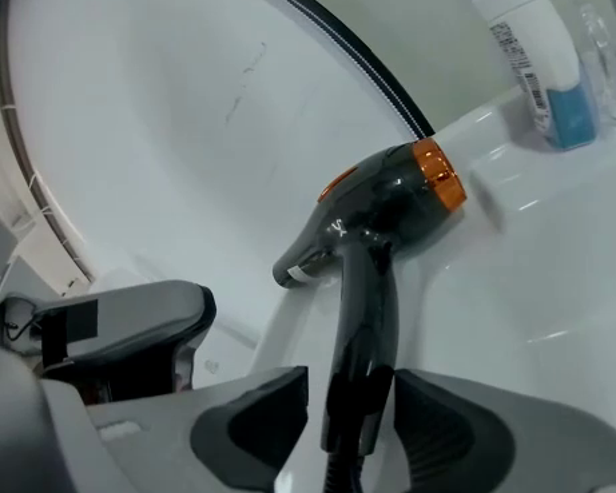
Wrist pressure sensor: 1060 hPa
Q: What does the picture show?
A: A robot gripper's jaws are on either side of the handle of a dark hair dryer with orange trim, which rests on a glossy white surface.
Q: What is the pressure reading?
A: 1060 hPa
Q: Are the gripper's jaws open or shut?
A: Open, around the handle
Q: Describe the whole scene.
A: A dark hair dryer with orange accents lies on a glossy white surface, its handle between two grey and black gripper jaws. A white and blue bottle with a barcode label is at the upper right. A large pale area with a curved dark edge fills the upper left.
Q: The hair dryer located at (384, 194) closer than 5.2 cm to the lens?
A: no
